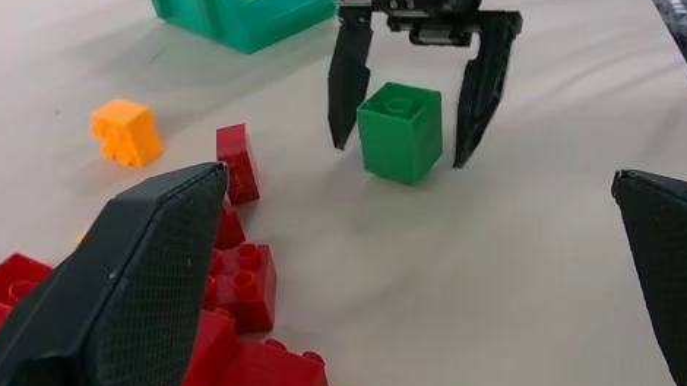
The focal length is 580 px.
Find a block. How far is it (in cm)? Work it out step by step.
Position in the image: (399, 132)
Endpoints: (399, 84), (399, 182)
Size in pixels = 182 - 84 = 98 px
Real size: about 5.1 cm
Depth = focal length * real size / size in pixels = 580 * 5.1 / 98 = 30.2 cm
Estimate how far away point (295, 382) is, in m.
0.184
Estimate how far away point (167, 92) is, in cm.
42.3
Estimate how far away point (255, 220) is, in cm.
28.6
